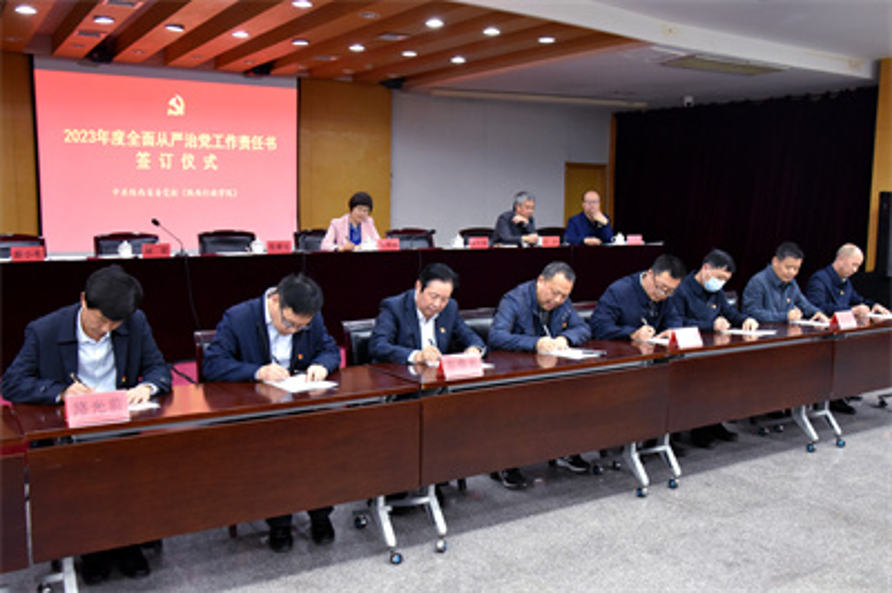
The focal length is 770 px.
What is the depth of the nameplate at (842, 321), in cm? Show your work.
Edges: (830, 321), (857, 321)
Physical size: about 16.4 cm
Size in pixels = 857 - 830 = 27 px
Distance = focal length * physical size / size in pixels = 770 * 16.4 / 27 = 467.7 cm
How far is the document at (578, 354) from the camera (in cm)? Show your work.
Edges: (552, 354), (604, 354)
Physical size: about 25.6 cm
Size in pixels = 604 - 552 = 52 px
Distance = focal length * physical size / size in pixels = 770 * 25.6 / 52 = 379.1 cm
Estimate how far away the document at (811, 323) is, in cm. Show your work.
Edges: (791, 321), (829, 325)
Physical size: about 24.2 cm
Size in pixels = sqrt((829 - 791)^2 + (325 - 321)^2) = 38 px
Distance = focal length * physical size / size in pixels = 770 * 24.2 / 38 = 490.4 cm
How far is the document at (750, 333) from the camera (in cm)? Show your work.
Edges: (724, 332), (776, 333)
Physical size: about 30.7 cm
Size in pixels = sqrt((776 - 724)^2 + (333 - 332)^2) = 52 px
Distance = focal length * physical size / size in pixels = 770 * 30.7 / 52 = 454.6 cm
